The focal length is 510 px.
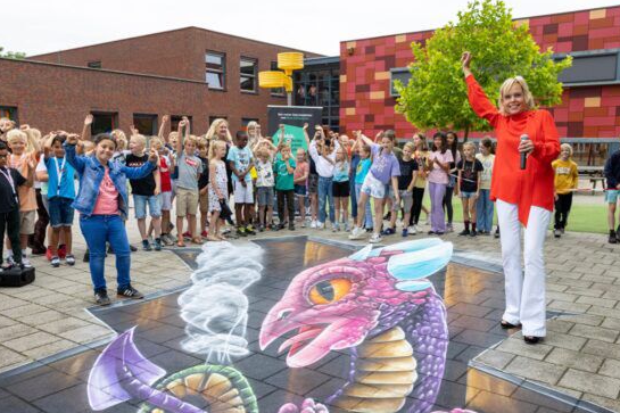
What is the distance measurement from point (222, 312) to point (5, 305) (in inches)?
91.4

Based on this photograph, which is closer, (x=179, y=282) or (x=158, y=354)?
(x=158, y=354)

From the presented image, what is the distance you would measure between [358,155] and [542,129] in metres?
6.49

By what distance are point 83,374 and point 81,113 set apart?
2350cm

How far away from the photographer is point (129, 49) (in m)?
34.4

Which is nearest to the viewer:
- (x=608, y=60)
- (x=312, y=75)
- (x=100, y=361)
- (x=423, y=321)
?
(x=100, y=361)

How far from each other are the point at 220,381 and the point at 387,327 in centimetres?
169

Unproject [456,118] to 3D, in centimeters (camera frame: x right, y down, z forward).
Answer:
(696, -415, 2406)

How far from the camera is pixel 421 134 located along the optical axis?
10149 mm

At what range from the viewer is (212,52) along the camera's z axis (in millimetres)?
32671

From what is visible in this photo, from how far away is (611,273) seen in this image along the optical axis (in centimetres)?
665

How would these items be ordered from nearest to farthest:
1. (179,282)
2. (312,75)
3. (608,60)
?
1. (179,282)
2. (608,60)
3. (312,75)

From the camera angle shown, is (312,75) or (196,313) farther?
(312,75)

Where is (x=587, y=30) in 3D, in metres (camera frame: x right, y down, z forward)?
(15.36, -9.75, 27.86)

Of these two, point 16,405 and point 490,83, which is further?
point 490,83

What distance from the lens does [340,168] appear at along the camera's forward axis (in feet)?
33.1

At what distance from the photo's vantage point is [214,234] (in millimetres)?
9398

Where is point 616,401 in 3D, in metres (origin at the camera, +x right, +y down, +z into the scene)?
(1.96, 1.24, 3.19)

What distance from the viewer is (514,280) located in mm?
4501

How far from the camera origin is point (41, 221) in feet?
27.3

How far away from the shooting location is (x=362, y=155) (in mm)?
9754

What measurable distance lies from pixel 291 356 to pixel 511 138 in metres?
2.58

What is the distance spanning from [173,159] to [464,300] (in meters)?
5.66
